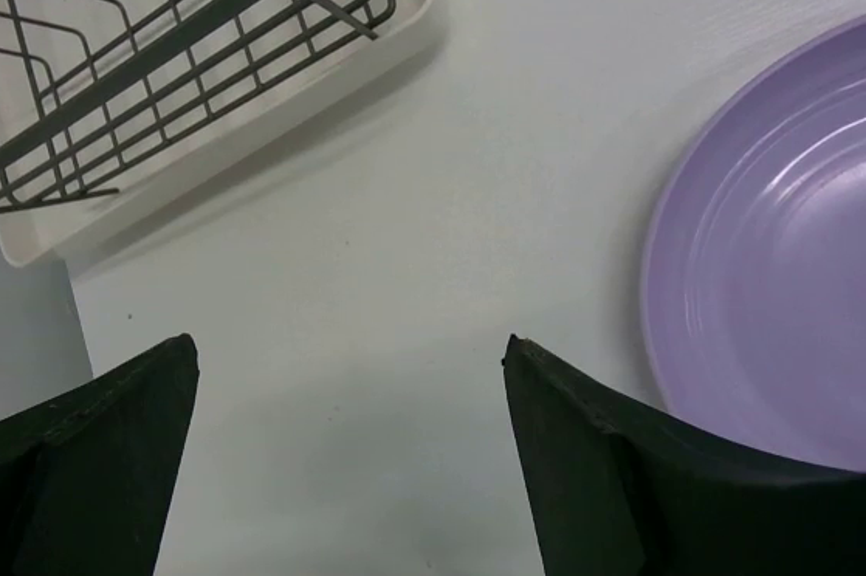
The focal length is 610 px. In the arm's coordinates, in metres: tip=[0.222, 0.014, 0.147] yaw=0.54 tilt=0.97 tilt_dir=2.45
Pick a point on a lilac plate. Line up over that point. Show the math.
Lilac plate: pixel (753, 268)
Where the gripper would land: (495, 321)
Gap right in the picture ~ 0.103 m
Gap up in the picture ~ 0.021 m
Picture right, in the arm's axes = (cos(yaw), sin(yaw)) = (cos(0.54), sin(0.54)) = (0.858, 0.514)
Picture up, in the arm's axes = (-sin(yaw), cos(yaw)) = (-0.514, 0.858)
Move = gap right * picture right + gap up * picture up = 0.103 * (0.858, 0.514) + 0.021 * (-0.514, 0.858) = (0.078, 0.071) m
Target = tip + move = (0.222, 0.014) + (0.078, 0.071) = (0.300, 0.085) m
Length of the move = sqrt(0.078**2 + 0.071**2) = 0.105 m
Lined up to begin with (within 0.02 m)? 0.105 >= 0.02, so no
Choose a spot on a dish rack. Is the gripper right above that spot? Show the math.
Dish rack: pixel (110, 34)
Where the gripper would land: (495, 321)
Gap right in the picture ~ -0.230 m
Gap up in the picture ~ 0.169 m
Picture right, in the arm's axes = (cos(yaw), sin(yaw)) = (cos(0.54), sin(0.54)) = (0.858, 0.514)
Picture up, in the arm's axes = (-sin(yaw), cos(yaw)) = (-0.514, 0.858)
Move = gap right * picture right + gap up * picture up = -0.230 * (0.858, 0.514) + 0.169 * (-0.514, 0.858) = (-0.284, 0.027) m
Target = tip + move = (0.222, 0.014) + (-0.284, 0.027) = (-0.062, 0.041) m
Length of the move = sqrt((-0.284)**2 + 0.027**2) = 0.285 m
Lined up (within 0.02 m)? 0.285 >= 0.02, so no
